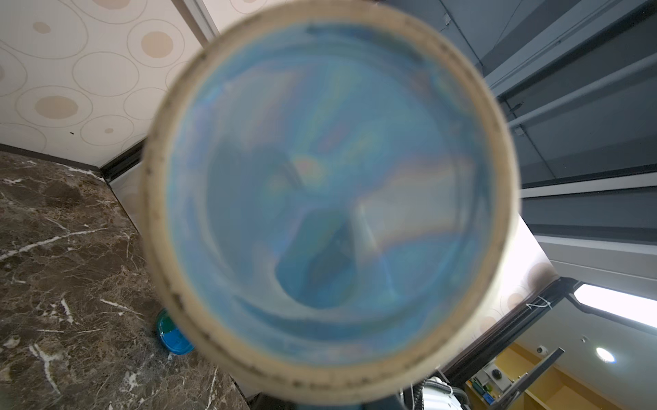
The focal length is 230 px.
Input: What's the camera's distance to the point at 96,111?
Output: 50.0 cm
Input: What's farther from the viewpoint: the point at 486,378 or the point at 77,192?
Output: the point at 77,192
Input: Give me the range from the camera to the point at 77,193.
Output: 49.2 cm
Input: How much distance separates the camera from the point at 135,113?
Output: 56.4 cm
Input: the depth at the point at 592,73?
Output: 186.9 cm
